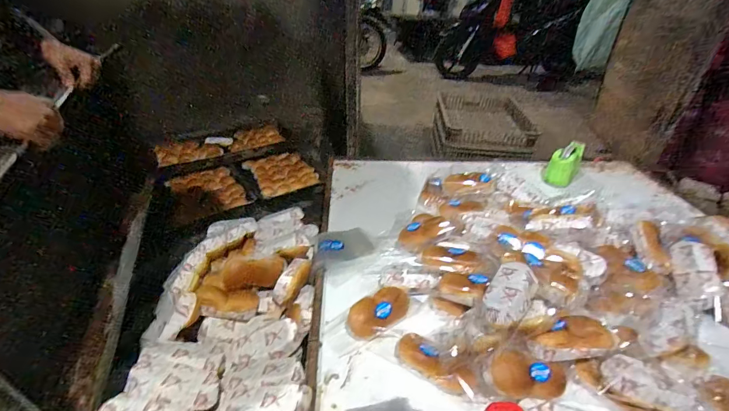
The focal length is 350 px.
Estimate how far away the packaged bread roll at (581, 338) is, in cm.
63.2
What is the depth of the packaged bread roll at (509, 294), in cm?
60.0
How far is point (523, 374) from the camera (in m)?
0.560
